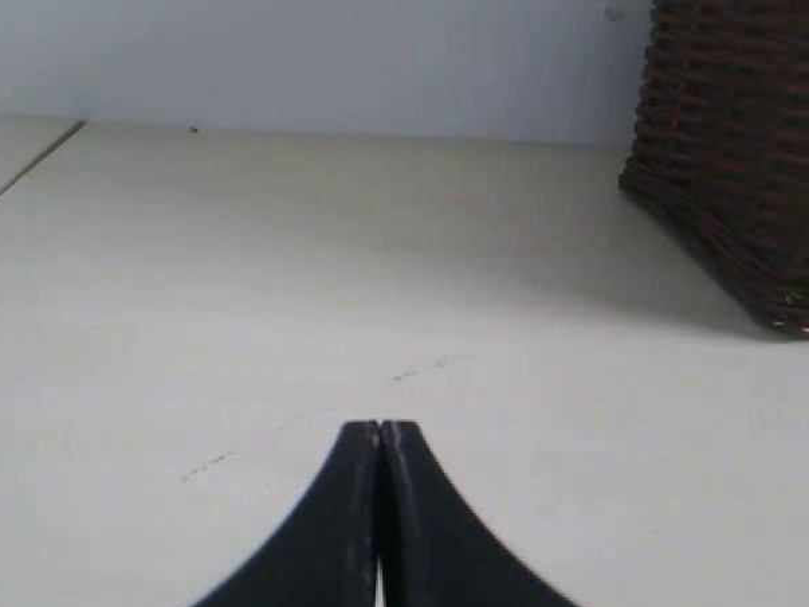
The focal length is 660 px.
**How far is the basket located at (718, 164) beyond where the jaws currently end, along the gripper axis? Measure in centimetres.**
35.1

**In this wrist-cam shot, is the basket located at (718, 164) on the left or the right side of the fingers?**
right

